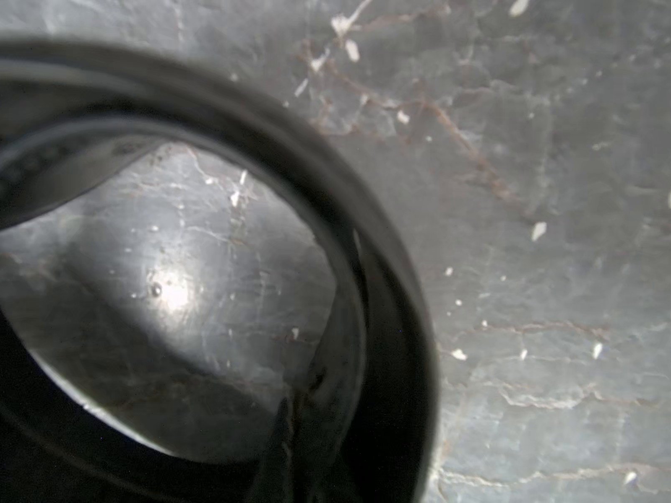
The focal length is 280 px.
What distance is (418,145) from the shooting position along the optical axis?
0.084m

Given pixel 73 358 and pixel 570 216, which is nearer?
pixel 73 358

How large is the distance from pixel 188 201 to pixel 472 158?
0.272 feet

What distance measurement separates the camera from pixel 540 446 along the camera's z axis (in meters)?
0.130

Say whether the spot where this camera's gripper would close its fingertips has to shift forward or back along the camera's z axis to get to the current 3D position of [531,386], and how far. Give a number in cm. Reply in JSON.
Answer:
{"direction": "forward", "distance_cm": 2.5}

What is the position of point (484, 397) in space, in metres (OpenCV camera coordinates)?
(0.057, 0.053, 0.116)

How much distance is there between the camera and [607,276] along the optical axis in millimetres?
112

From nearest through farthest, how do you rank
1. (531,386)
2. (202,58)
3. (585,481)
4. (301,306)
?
(202,58) → (301,306) → (531,386) → (585,481)

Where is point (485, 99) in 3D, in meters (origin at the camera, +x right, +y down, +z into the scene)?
(0.042, -0.040, 0.085)

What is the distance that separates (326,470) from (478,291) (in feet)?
0.235

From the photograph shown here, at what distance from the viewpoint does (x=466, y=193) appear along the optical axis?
0.091 meters

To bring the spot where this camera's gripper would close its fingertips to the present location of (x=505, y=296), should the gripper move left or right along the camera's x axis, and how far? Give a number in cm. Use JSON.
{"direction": "right", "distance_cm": 6.8}

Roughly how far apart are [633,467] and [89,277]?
0.239m

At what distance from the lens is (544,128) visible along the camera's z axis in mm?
91

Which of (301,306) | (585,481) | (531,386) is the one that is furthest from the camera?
(585,481)

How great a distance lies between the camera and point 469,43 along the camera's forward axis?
0.080m

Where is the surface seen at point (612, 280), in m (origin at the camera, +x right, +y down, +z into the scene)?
(0.101, 0.010, 0.113)

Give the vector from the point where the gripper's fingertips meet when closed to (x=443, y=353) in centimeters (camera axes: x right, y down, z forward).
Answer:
(4.7, -1.7, 1.1)

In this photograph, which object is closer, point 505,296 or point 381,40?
point 381,40

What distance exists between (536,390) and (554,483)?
0.055 m

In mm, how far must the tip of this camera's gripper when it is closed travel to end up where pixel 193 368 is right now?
41

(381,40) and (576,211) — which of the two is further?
(576,211)

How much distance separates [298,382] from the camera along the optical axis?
0.095m

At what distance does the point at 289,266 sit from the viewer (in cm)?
8.4

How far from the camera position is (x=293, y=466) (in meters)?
0.064

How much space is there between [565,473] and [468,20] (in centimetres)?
17.7

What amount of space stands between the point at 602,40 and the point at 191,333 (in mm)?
143
